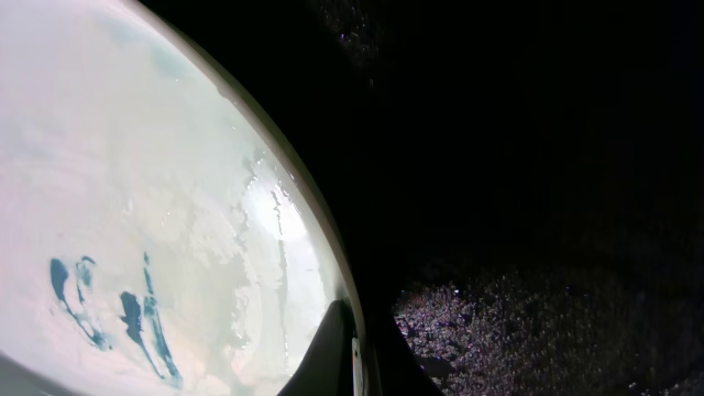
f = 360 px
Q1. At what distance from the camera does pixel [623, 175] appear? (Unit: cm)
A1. Roughly 7.1 centimeters from the viewpoint.

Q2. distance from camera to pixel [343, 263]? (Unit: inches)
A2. Looks like 3.4 inches.

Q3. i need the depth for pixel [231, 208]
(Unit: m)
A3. Pixel [231, 208] sits about 0.094 meters away.

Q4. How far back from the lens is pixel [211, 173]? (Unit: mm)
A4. Its depth is about 91 millimeters.

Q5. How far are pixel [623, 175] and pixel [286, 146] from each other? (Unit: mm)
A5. Estimated: 71 millimeters.

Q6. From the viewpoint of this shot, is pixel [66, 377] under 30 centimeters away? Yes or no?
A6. Yes.

